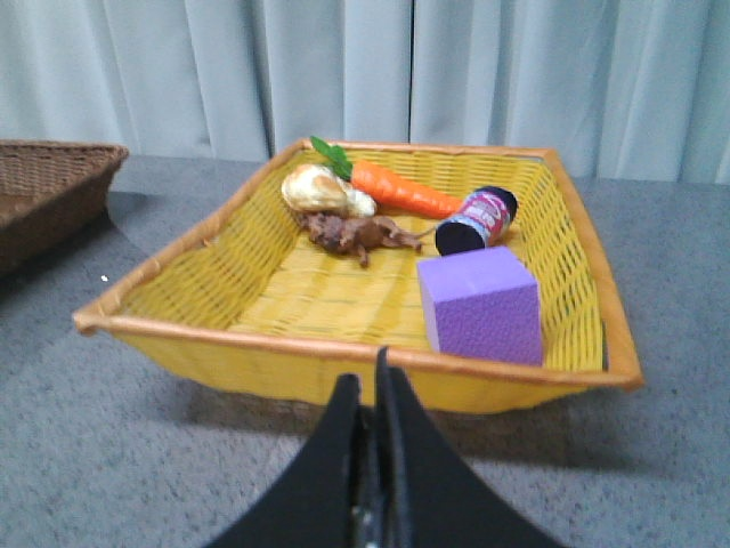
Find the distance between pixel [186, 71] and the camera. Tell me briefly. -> Measured from the camera, pixel [186, 71] is 0.75 m away.
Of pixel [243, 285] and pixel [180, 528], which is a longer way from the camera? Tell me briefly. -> Depth comparison of pixel [243, 285] and pixel [180, 528]: the farther is pixel [243, 285].
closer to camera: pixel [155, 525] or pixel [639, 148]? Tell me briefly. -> Depth-wise, of pixel [155, 525] and pixel [639, 148], the nearer is pixel [155, 525].
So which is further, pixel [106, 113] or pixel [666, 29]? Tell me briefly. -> Of pixel [106, 113] and pixel [666, 29], the one sitting further away is pixel [106, 113].
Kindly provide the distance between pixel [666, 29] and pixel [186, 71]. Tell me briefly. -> From pixel [666, 29] to pixel [186, 71] it is 0.58 m.
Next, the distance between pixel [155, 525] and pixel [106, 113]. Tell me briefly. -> Pixel [155, 525] and pixel [106, 113] sit about 0.68 m from each other.
